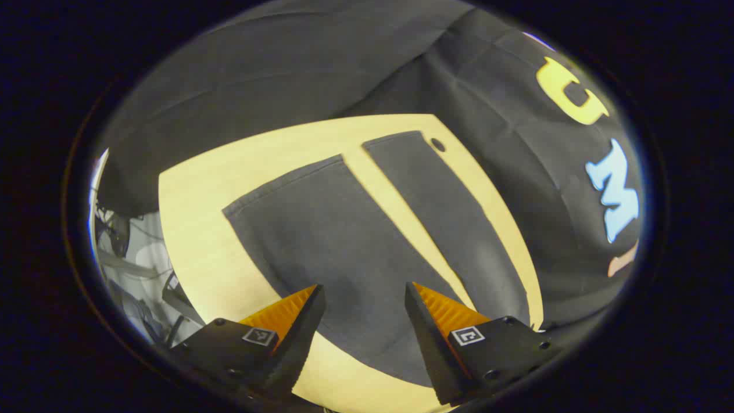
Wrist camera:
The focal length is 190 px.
The camera is separated from the cuffs @ [285, 182] by 25.6 centimeters.
The range from the camera to the spot at [316, 158] is 29.7 centimeters.
The camera's distance to the spot at [215, 178] comes out to 23.0 centimeters.
From the viewpoint of this photo, the spot at [294, 142] is 30.3 centimeters away.
